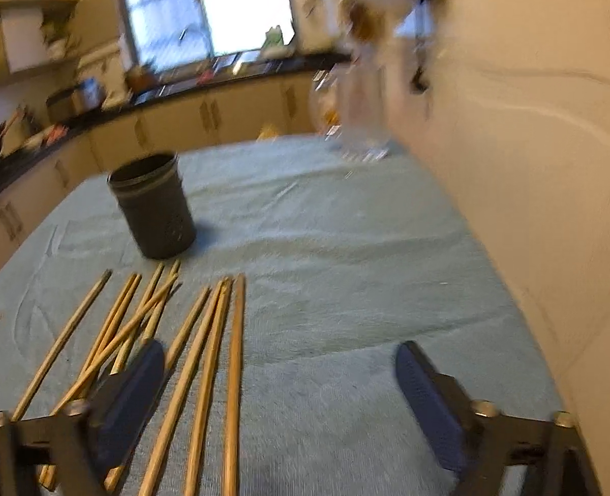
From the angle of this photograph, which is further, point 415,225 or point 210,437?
point 415,225

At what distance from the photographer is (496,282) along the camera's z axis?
25.3 cm

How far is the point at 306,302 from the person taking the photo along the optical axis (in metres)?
0.261

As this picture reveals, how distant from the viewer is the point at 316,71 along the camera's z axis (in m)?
1.303

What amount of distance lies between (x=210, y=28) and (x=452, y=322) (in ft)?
7.167

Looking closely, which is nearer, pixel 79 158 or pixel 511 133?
pixel 511 133

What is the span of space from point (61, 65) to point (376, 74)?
7.825ft

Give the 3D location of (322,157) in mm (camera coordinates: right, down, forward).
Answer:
(31, -151, 508)

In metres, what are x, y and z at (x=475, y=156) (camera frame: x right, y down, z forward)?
(0.302, -0.160, 0.476)

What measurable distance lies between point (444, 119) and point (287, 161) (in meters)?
0.347

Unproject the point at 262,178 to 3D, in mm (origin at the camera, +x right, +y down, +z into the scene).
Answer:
(-63, -105, 461)

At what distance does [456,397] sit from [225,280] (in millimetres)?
240

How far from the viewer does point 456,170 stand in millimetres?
559

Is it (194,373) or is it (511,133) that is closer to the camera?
(194,373)

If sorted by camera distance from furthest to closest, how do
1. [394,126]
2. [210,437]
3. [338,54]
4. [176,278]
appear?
[338,54], [394,126], [176,278], [210,437]

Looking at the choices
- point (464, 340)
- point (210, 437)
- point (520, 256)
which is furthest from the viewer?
point (520, 256)

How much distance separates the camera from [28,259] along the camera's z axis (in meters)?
0.362

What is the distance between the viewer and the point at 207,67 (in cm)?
170.2

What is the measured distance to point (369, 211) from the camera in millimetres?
363

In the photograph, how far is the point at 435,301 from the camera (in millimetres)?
245

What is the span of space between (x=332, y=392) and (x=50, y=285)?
0.372 meters

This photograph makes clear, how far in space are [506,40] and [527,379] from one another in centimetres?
41.4

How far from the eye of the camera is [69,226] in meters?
0.430
